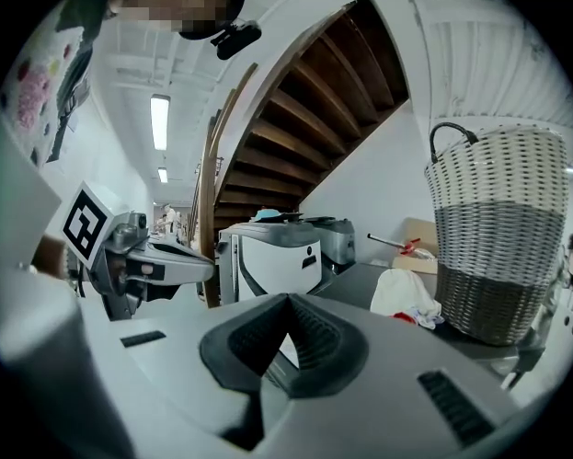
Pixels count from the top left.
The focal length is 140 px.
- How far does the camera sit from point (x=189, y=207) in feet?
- 14 ft
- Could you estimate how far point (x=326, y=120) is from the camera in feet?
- 4 ft
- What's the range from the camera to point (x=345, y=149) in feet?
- 5 ft
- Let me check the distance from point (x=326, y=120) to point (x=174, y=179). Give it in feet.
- 15 ft
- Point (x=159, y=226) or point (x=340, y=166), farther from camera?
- point (x=159, y=226)
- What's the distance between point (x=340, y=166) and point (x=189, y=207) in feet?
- 16 ft
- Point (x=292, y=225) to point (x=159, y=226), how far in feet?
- 12 ft
